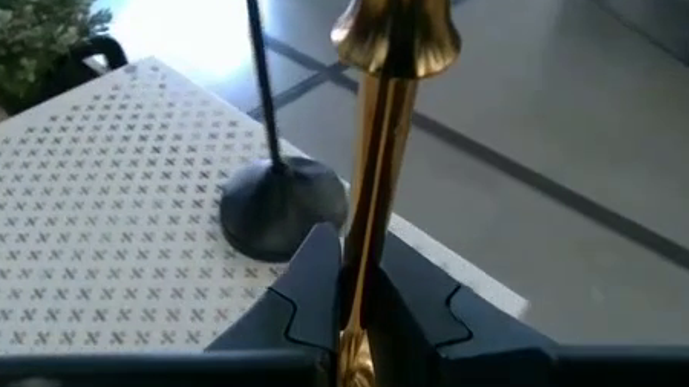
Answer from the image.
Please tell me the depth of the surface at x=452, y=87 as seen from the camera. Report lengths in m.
Approximately 1.967 m.
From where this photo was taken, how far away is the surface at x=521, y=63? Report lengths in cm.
I'd say 208.9 cm.
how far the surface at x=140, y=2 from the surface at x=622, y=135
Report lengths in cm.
It comes to 213.8 cm.
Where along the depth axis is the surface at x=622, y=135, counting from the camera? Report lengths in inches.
Maybe 70.3 in.
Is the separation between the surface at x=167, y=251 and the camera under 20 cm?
Nope.
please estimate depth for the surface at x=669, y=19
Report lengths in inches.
Depth: 91.6 in.
